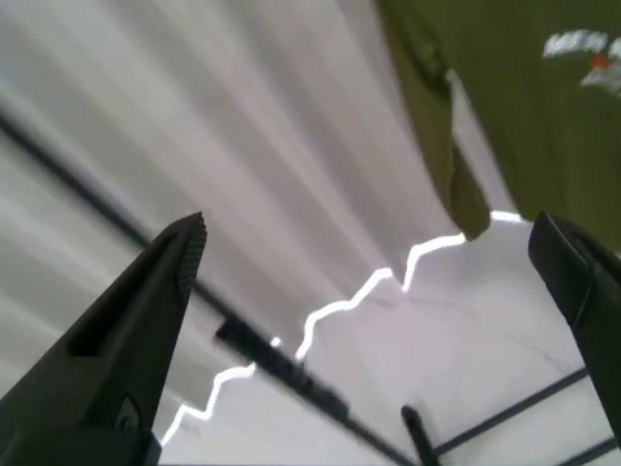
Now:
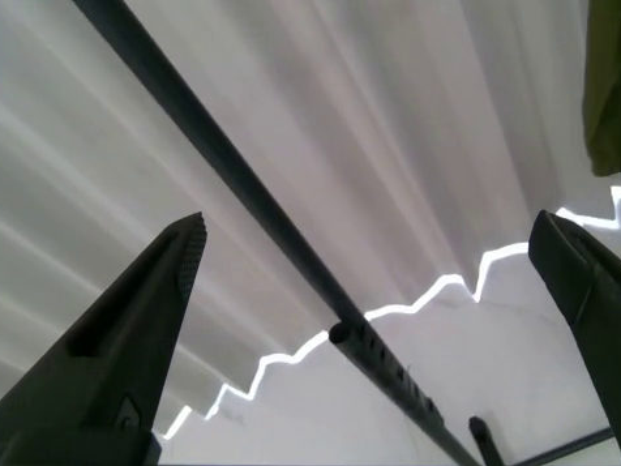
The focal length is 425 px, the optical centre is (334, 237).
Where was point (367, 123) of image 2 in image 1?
[287, 142]
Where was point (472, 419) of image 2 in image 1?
[404, 408]
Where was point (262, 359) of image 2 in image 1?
[217, 377]
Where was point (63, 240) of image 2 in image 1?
[1, 271]
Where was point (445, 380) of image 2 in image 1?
[383, 377]
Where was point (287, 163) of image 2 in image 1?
[216, 184]
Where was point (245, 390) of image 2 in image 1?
[202, 409]
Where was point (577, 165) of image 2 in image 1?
[488, 174]
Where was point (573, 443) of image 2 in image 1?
[493, 422]
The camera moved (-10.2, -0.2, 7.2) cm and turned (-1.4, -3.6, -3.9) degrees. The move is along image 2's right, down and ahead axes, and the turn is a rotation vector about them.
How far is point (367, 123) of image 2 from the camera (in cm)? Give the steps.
Match in image 1: (287, 142)
Lens distortion: small
Without the rotation = (287, 142) rotated by (1.4, 3.6, 3.9) degrees = (321, 129)
Shift in x = 321 - 367 = -46 px
Pixels from centre = 321 - 334 = -13 px
Depth = (focal length × move right - pixels from centre × move ahead) / shift = (425 × (-10.2) - (-13) × 7.2) / (-46) = (-4335 - (-93.6)) / (-46) = -4241.4 / (-46) = 92.2 cm
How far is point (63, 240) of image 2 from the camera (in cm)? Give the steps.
Match in image 1: (1, 271)
Lens distortion: too large to triangulate
Estimated depth ≈ 94.0 cm
